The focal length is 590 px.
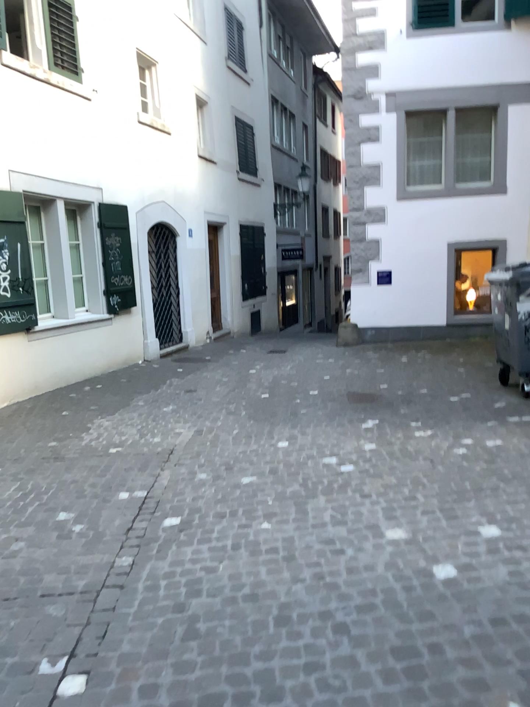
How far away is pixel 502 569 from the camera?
256 centimetres

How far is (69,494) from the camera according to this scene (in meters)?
4.07

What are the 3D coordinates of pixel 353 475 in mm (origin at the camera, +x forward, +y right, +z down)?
(3943, 603, 870)

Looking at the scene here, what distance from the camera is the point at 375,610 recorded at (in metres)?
2.36

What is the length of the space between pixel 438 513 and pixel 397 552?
1.59 feet

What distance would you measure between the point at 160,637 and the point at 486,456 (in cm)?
257

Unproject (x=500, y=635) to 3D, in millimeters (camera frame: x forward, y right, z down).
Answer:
(2127, 857, 1051)

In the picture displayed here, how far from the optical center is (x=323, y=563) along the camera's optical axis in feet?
9.18

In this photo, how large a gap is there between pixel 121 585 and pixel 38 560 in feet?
1.98

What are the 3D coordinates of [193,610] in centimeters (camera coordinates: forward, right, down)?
(253, -30, 114)

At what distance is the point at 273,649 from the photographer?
219 cm

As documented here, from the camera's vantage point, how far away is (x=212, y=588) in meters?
2.70

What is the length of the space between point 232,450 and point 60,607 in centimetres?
230

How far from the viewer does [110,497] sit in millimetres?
3986

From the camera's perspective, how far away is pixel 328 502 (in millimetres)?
3521

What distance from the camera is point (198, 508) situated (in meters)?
3.68
